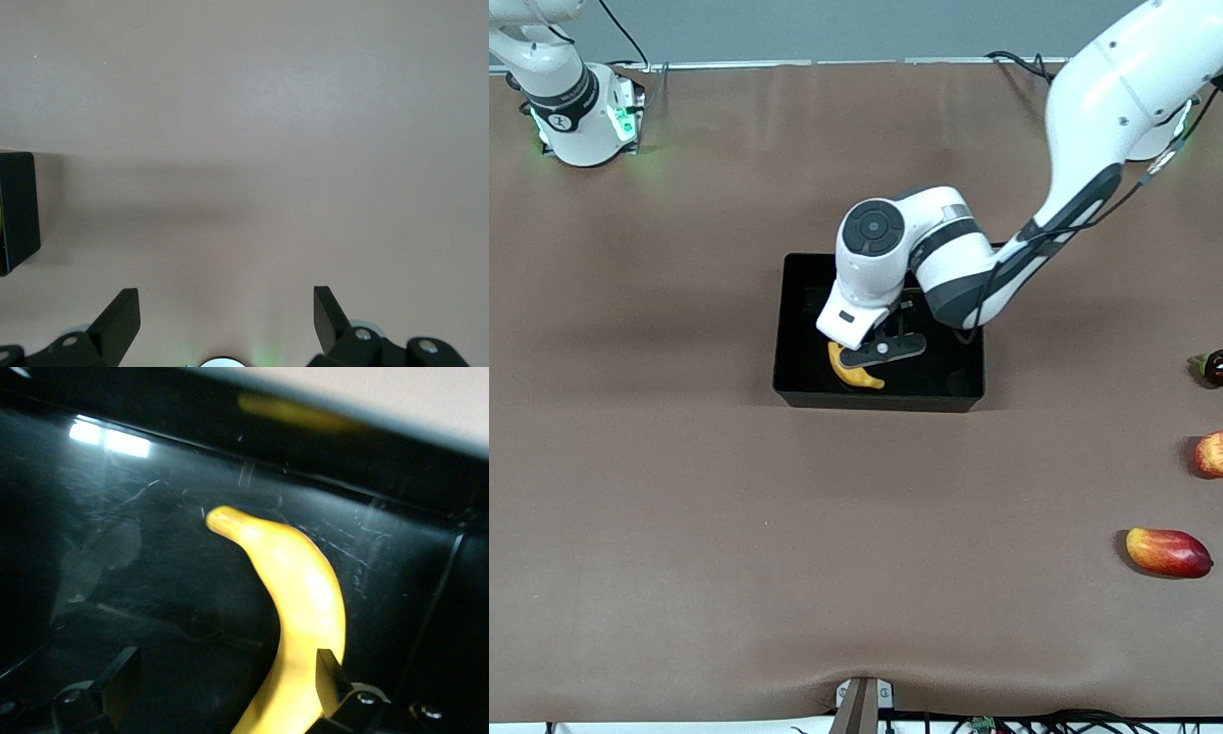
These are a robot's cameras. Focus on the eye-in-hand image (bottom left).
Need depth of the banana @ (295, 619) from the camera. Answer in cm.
The camera is 15.8 cm from the banana @ (295, 619).
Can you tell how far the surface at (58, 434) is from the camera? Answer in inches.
Roughly 6.8 in from the viewpoint.
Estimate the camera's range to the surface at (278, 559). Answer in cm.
The surface at (278, 559) sits about 16.1 cm away.
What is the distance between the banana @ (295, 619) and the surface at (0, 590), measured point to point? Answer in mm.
Estimated: 188 mm.
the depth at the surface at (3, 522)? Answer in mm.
About 182 mm from the camera.
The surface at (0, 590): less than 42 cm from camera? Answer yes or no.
yes
